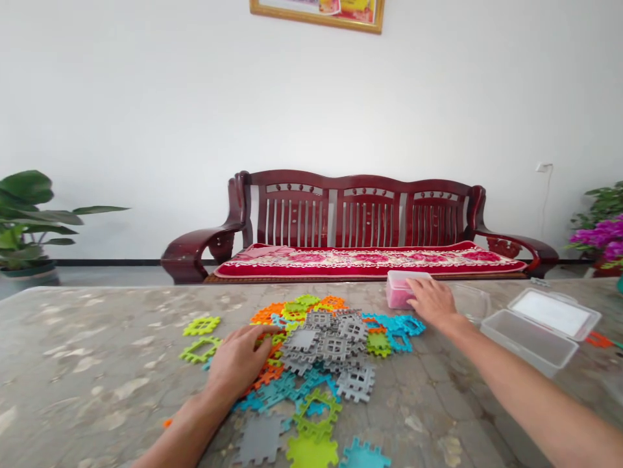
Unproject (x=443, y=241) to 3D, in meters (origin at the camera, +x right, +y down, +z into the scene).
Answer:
(0.976, 0.071, 1.351)

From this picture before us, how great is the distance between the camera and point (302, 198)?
1397mm

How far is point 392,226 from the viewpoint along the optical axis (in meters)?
1.365

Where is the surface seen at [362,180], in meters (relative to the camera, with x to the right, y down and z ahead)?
(0.340, -0.470, 1.311)

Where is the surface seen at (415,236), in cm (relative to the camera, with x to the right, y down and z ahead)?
(74.6, 2.3, 135.4)

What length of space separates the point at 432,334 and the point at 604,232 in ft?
2.259

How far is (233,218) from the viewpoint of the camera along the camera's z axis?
4.574 feet

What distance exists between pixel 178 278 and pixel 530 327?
1.158 meters

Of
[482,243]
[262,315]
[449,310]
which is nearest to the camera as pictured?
[449,310]

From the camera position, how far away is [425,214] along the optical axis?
52.88 inches

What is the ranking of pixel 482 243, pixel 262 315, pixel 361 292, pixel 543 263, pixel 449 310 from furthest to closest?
pixel 482 243 → pixel 543 263 → pixel 361 292 → pixel 262 315 → pixel 449 310

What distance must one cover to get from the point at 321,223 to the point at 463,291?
102.8 cm

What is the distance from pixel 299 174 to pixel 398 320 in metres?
1.238

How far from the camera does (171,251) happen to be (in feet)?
3.143

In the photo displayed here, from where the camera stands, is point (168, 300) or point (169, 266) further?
point (169, 266)

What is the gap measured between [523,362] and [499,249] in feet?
4.202

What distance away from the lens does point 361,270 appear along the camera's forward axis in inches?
36.79

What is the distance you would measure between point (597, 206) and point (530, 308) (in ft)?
6.978

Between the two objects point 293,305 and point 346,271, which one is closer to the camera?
point 293,305

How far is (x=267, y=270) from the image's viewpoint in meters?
0.987

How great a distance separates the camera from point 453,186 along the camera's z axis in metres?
1.321

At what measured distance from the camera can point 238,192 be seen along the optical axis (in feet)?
4.462
